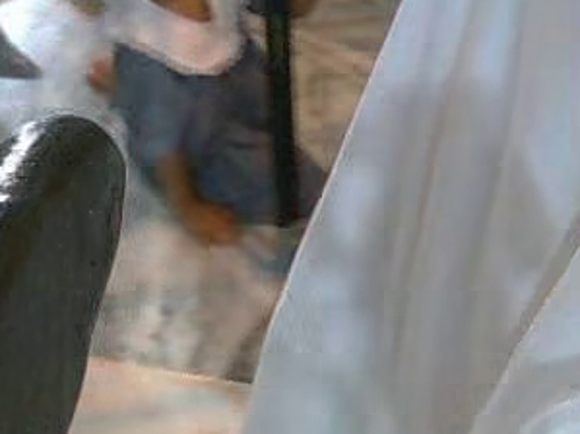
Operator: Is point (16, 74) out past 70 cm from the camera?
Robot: Yes
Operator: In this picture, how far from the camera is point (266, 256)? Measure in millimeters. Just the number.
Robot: 1134
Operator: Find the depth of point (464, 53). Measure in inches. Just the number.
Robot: 15.7
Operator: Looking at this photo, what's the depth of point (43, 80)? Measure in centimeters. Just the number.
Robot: 139.0
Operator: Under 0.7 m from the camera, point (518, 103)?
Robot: Yes
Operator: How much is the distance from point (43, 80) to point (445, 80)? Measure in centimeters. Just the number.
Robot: 111.7
